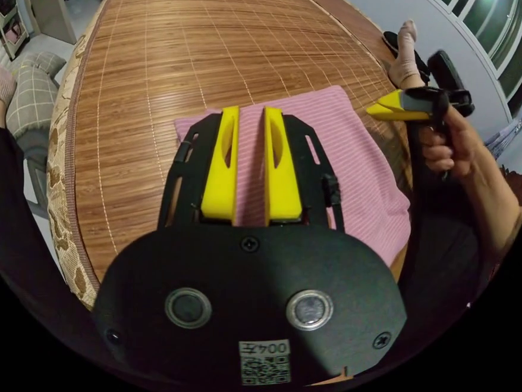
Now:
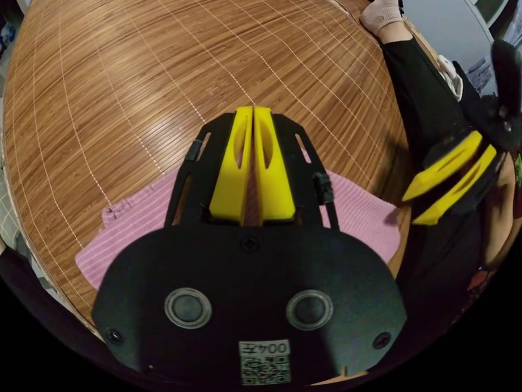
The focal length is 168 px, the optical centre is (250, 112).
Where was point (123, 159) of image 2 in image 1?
[229, 89]
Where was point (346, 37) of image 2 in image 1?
[377, 81]
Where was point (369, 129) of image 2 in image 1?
[385, 141]
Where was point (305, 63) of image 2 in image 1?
[347, 85]
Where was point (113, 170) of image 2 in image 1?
[219, 92]
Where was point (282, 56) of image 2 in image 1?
[333, 76]
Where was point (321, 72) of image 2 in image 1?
[357, 94]
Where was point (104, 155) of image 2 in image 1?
[213, 81]
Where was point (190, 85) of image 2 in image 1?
[279, 69]
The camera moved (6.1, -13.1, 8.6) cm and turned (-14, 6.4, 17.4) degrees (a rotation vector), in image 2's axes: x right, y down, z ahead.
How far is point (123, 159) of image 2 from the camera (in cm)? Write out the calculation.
Match in image 1: (229, 89)
Lens distortion: too large to triangulate
Depth ≈ 15.0 cm
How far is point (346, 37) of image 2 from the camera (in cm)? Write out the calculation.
Match in image 1: (377, 81)
Lens distortion: too large to triangulate
Depth ≈ 34.1 cm
